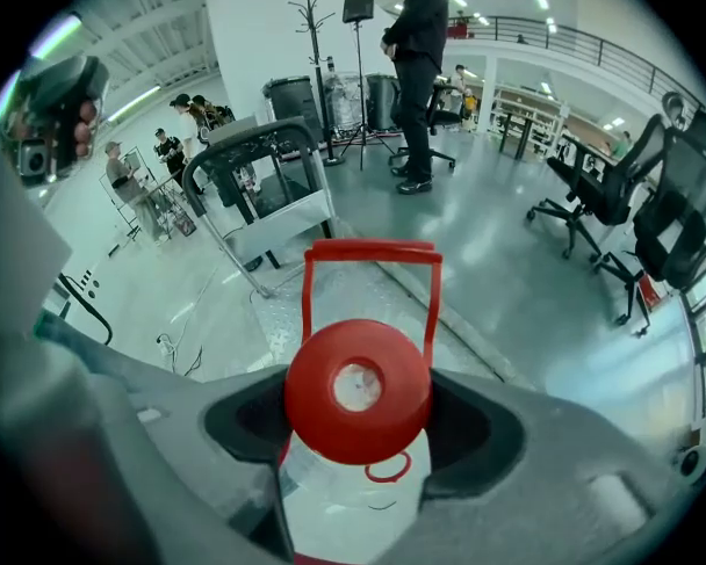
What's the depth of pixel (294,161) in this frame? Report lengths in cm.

Roughly 189.4cm from the viewpoint.

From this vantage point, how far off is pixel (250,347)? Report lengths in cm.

Roughly 90.1cm.

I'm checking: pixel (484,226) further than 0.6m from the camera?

Yep.

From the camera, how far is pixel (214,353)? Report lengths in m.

It's 0.907m away.

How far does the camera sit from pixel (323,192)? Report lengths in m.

I'd estimate 0.730m.

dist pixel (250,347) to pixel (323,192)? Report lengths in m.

~0.918m

